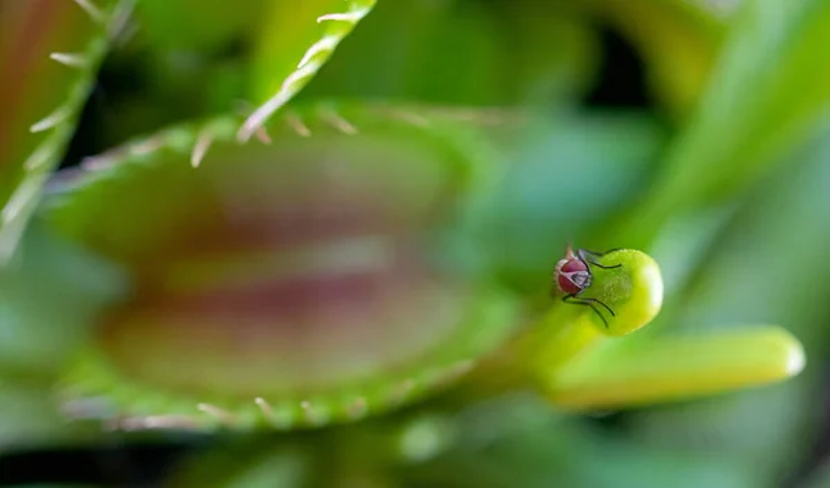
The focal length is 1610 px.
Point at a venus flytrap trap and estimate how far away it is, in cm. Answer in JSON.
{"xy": [282, 270], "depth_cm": 10.3}
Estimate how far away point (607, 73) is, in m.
0.124
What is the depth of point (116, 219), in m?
0.098
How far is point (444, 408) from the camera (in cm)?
10.4
